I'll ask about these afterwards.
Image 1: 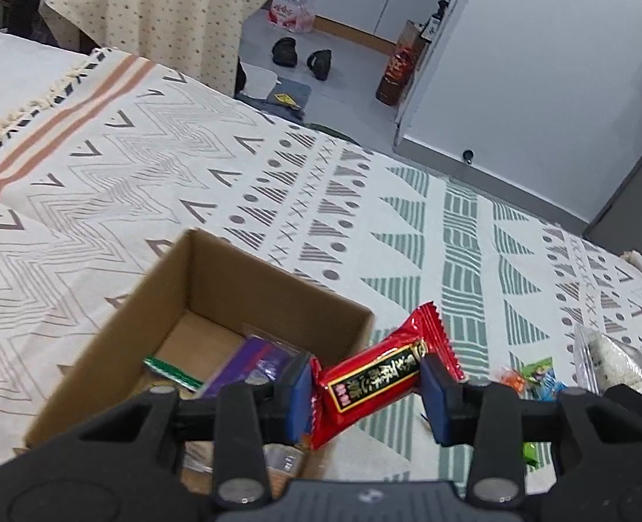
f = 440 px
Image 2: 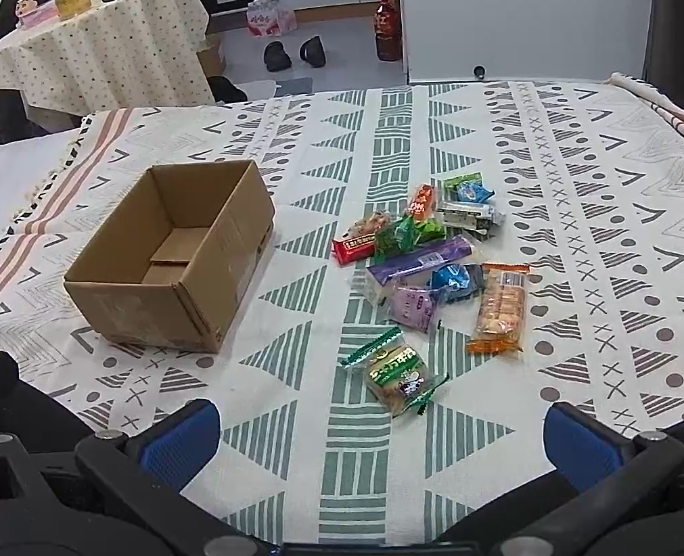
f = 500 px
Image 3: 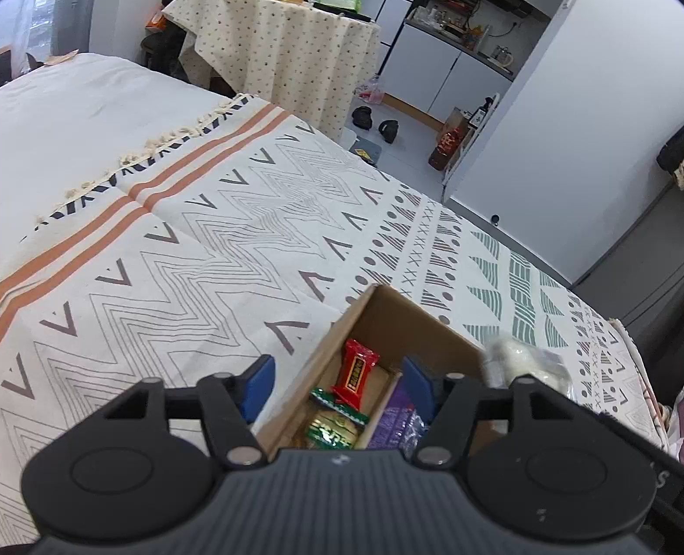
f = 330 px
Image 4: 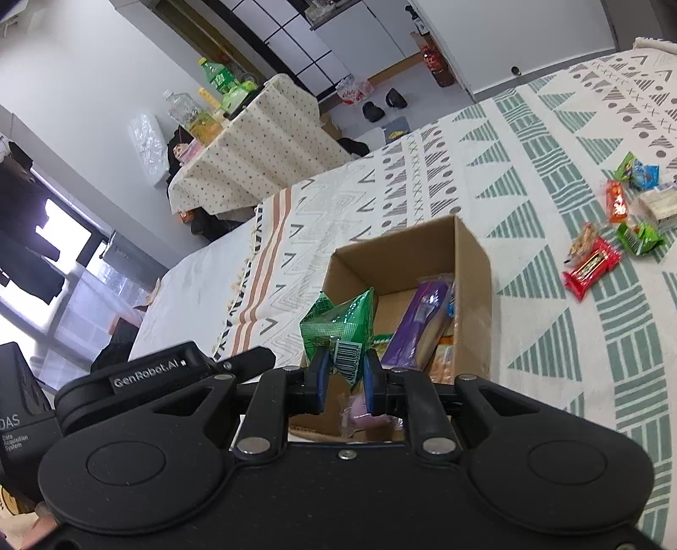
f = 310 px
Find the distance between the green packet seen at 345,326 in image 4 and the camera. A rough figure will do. Its depth is about 13 cm.
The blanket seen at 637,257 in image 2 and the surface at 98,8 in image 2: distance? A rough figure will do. Around 116 cm.
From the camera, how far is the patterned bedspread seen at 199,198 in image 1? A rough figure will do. About 51 cm from the camera.
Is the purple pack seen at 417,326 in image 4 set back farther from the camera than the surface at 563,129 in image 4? No.
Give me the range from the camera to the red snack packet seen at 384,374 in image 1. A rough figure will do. Depth: 14 cm.
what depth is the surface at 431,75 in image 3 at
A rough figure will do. Approximately 215 cm.
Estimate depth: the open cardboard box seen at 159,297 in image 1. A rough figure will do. Maybe 31 cm.
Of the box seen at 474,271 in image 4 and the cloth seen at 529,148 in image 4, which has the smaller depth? That would be the box.
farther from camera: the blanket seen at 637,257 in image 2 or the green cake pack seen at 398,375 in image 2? The blanket is more distant.
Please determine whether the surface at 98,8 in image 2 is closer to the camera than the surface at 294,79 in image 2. Yes.
